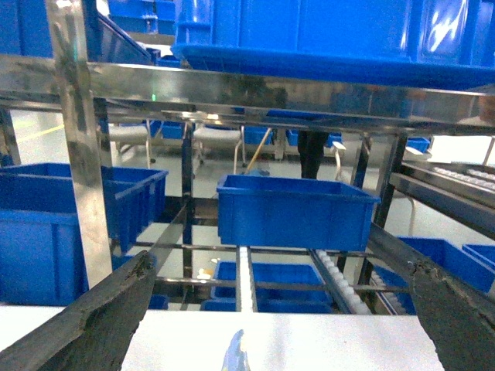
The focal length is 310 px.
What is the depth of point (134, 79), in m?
0.344
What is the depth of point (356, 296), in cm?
64.9
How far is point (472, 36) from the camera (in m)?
0.347
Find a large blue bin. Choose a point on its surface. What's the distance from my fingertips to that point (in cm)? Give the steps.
Where the fingertips would meet: at (281, 262), depth ≈ 10.1 cm
Large blue bin: at (264, 210), depth ≈ 86.8 cm
Ahead = object depth − fingertip depth = 86.8 − 10.1 = 76.7 cm
Right of the fingertips ≈ 2.0 cm
Down from the fingertips ≈ 3.0 cm
Distance = √(ahead² + right² + down²) = √(76.7² + 2.0² + 3.0²) = 76.8 cm
